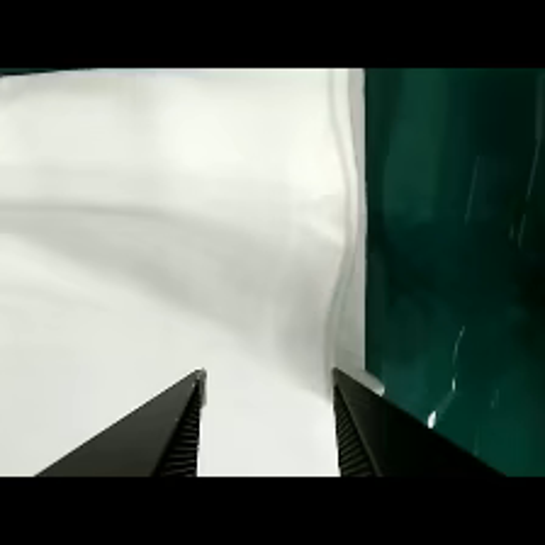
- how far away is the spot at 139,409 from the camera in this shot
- 5.3 inches from the camera.
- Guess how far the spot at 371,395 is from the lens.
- Roughly 5.9 inches.
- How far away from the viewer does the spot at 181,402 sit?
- The spot at 181,402 sits about 5.5 inches away.
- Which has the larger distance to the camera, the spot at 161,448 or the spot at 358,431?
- The spot at 358,431 is deeper.
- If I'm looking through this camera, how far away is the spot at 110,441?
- 4.6 inches from the camera.
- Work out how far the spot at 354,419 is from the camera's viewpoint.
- Its depth is about 5.8 inches.
